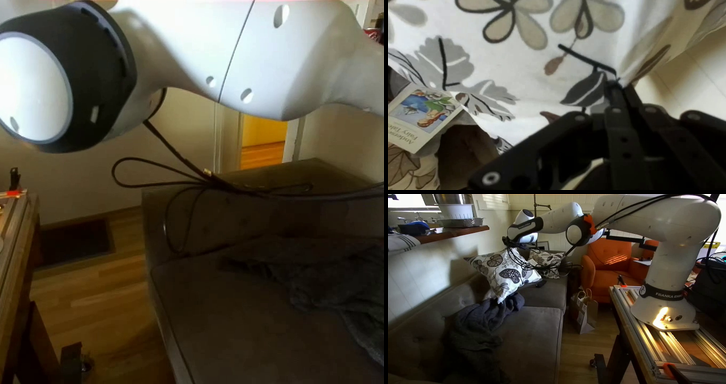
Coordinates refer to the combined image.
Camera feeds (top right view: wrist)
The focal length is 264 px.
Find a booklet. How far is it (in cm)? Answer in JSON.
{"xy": [416, 115], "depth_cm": 62.2}
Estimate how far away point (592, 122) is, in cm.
12.1
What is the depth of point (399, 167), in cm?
66.8
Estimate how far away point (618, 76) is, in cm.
15.7
